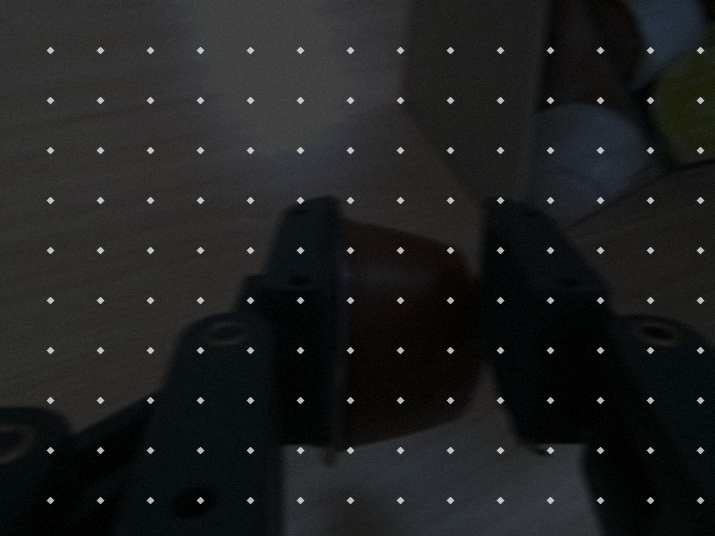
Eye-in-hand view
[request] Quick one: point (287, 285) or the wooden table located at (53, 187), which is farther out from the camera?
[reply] The wooden table located at (53, 187).
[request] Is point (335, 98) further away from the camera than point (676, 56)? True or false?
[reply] True.
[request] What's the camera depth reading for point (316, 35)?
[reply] 368 millimetres.
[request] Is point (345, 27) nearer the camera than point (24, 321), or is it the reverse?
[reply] Point (24, 321).
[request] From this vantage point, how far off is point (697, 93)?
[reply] 215 millimetres.
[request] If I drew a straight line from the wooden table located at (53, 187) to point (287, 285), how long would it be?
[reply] 228 millimetres.
